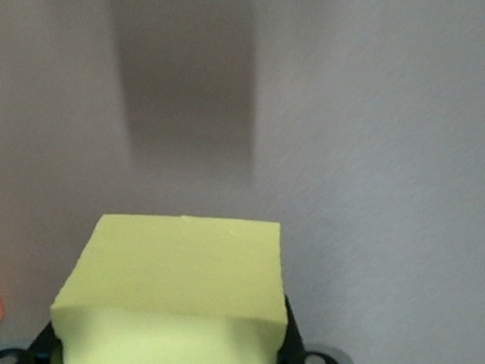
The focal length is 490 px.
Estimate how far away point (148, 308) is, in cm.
12.3
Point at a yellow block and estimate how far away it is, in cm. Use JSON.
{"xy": [170, 307], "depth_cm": 12.4}
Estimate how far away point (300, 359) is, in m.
0.12
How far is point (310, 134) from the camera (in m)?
0.25
